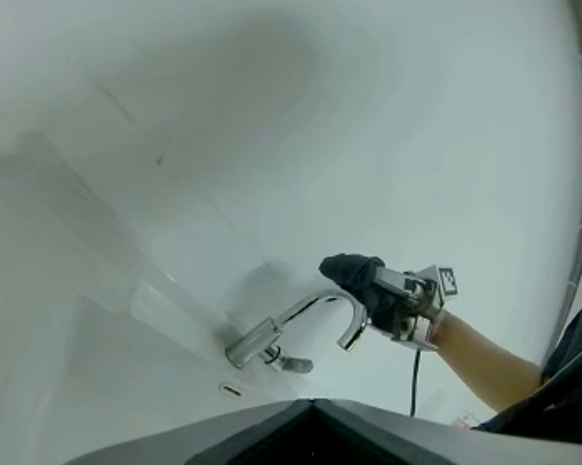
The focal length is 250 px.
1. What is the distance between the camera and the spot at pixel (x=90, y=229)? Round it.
34 centimeters
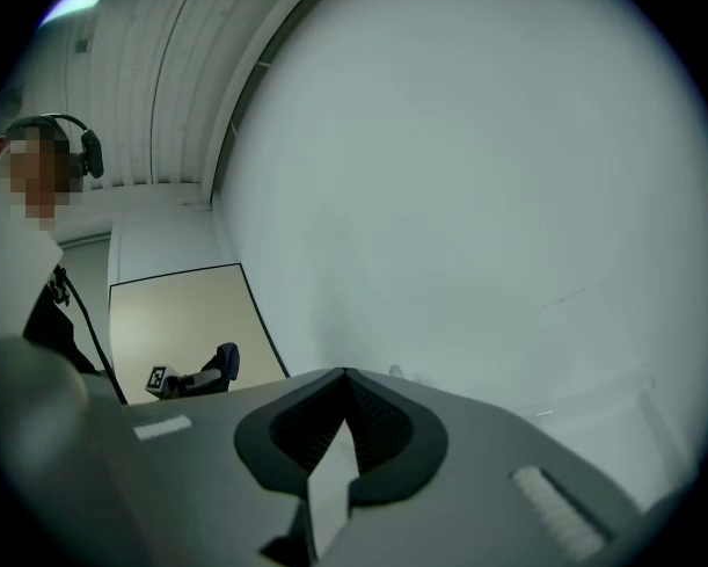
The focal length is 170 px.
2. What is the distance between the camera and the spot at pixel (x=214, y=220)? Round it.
142 centimeters
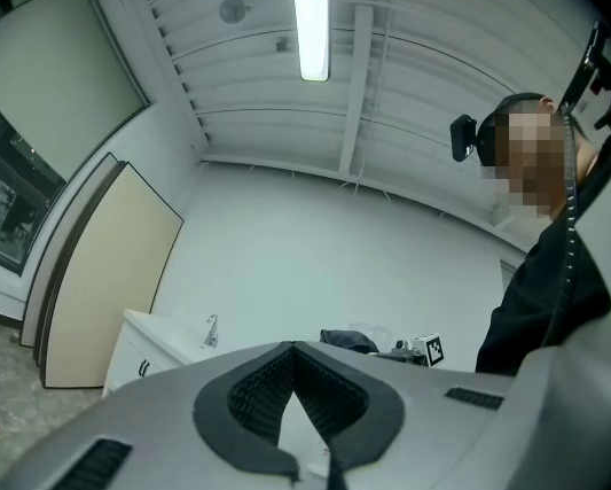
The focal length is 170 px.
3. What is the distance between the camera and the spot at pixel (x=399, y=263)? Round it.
156 centimeters
